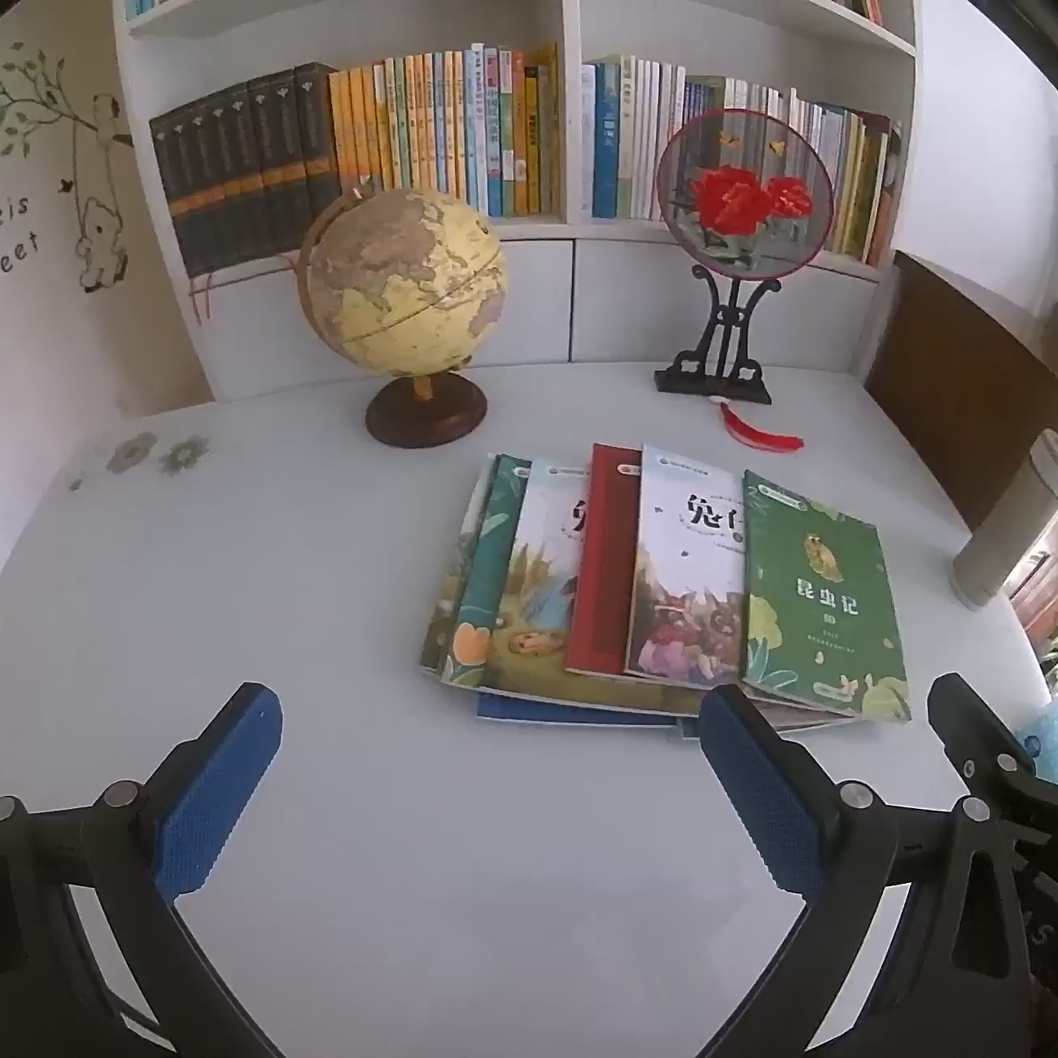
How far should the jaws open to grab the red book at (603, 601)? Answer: To fit around the red book at (603, 601), the fingers should spread 4.0 centimeters.
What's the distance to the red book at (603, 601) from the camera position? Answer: Along the camera's viewing axis, the red book at (603, 601) is 34.3 centimeters out.
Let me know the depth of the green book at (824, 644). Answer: From the lens, the green book at (824, 644) is about 31.2 centimeters away.
